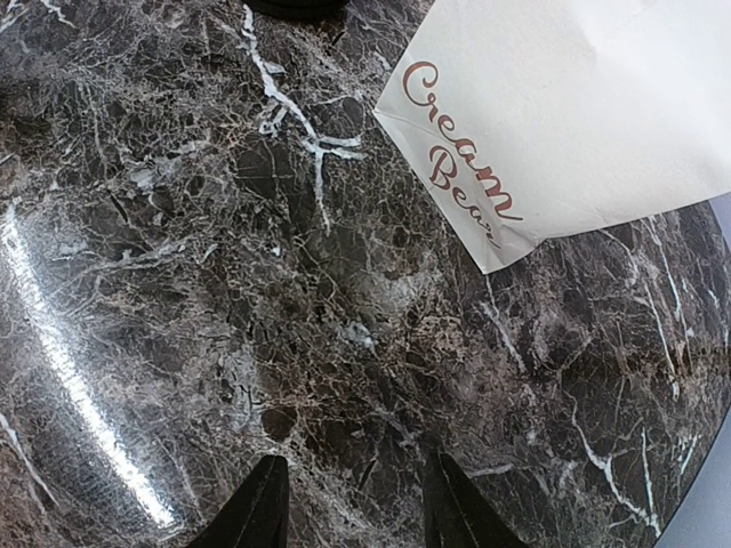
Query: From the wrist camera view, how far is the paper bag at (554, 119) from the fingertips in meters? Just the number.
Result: 0.12
